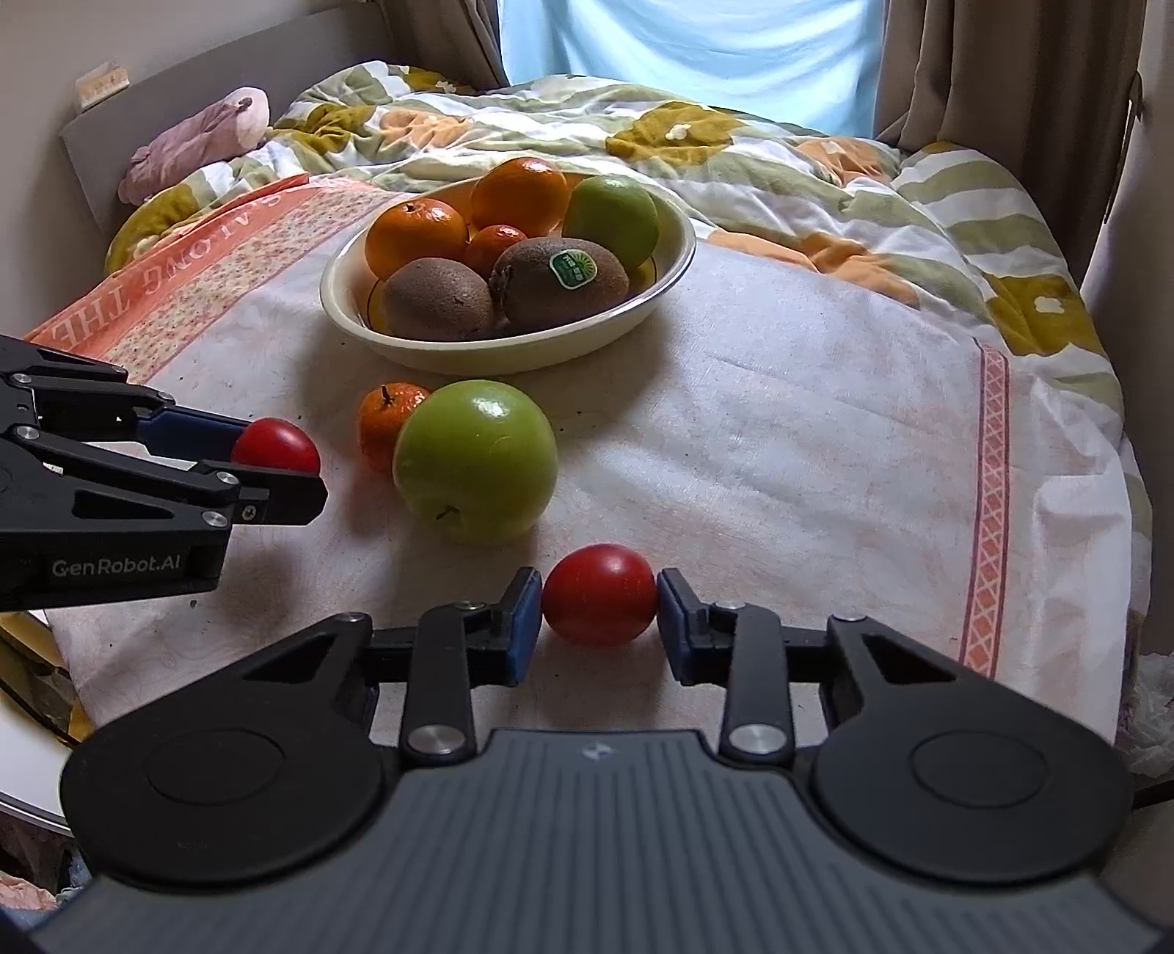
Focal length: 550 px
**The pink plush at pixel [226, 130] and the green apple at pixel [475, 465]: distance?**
127 cm

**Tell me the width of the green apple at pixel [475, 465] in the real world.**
5 cm

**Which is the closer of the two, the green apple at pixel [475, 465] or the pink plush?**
the green apple

